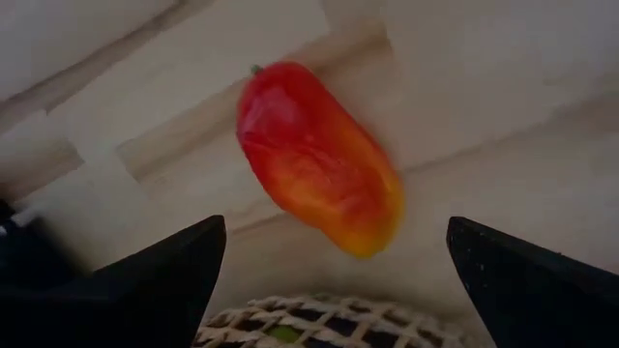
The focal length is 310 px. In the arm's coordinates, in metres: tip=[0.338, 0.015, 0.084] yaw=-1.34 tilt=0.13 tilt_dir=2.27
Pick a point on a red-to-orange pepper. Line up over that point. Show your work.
Red-to-orange pepper: at (321, 165)
Where the gripper would land: (343, 178)
Error right in the image ≈ -0.011 m
Error up in the image ≈ 0.006 m
Image right, in the arm's axes = (cos(yaw), sin(yaw)) = (cos(-1.34), sin(-1.34)) = (0.229, -0.973)
Image up, in the arm's axes = (-sin(yaw), cos(yaw)) = (0.973, 0.229)
Move = error right × image right + error up × image up = -0.011 × (0.229, -0.973) + 0.006 × (0.973, 0.229) = (0.003, 0.012) m
New position = tip + move = (0.338, 0.015) + (0.003, 0.012) = (0.341, 0.027) m
Length of the move = √(0.003² + 0.012²) = 0.012 m
Lined up to begin with (within 0.02 m)? 0.012 < 0.02, so yes
